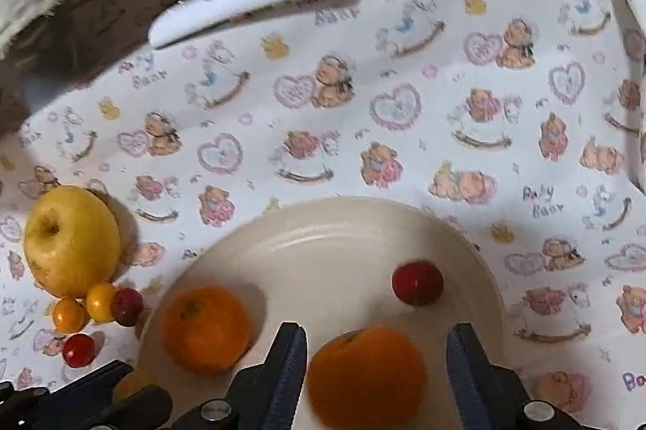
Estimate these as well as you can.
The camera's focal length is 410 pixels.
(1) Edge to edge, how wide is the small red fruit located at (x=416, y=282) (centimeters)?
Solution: 3
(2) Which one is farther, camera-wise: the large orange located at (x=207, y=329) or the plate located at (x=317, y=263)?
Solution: plate
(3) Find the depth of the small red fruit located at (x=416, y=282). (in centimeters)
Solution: 20
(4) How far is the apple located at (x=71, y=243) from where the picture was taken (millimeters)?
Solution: 237
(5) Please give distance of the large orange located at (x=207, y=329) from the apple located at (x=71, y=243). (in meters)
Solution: 0.15
